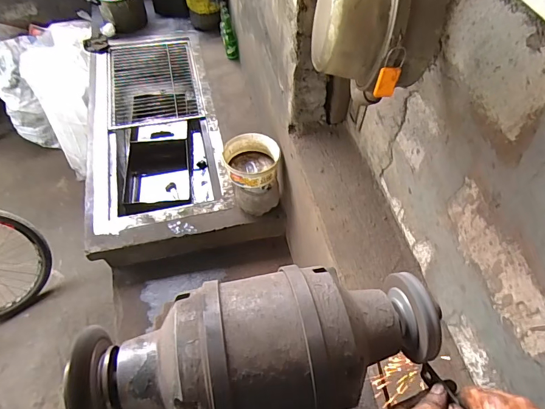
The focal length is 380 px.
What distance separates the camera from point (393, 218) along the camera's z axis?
3.196ft

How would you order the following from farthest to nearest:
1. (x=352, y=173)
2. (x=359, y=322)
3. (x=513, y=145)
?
(x=352, y=173) → (x=513, y=145) → (x=359, y=322)

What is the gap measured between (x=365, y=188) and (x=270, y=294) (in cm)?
69.7

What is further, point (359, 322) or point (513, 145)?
point (513, 145)

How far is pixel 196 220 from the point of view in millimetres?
1433

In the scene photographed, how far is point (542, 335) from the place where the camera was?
579mm

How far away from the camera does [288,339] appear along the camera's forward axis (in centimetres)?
36.4

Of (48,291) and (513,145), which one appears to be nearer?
(513,145)

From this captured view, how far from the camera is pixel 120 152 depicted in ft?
5.633

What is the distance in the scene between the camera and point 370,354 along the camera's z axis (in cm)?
40.5

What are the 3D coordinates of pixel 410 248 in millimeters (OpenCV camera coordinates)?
(335, 106, 918)

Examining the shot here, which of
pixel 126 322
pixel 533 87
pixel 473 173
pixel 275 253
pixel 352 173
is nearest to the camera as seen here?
pixel 533 87

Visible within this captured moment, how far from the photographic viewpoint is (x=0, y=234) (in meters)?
2.238

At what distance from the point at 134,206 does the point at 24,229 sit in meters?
0.878

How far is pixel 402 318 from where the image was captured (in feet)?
1.446

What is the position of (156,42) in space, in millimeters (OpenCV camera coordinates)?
(-634, -879, 2057)

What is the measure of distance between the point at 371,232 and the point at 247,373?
2.229ft

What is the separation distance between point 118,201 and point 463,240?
1267mm

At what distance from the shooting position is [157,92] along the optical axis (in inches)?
77.60

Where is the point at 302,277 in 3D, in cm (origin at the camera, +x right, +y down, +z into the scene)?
(3.2, 7.9, 41.0)

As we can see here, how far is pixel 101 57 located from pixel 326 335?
2.055 metres

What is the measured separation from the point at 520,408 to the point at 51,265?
2.404 metres

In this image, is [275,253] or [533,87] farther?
[275,253]
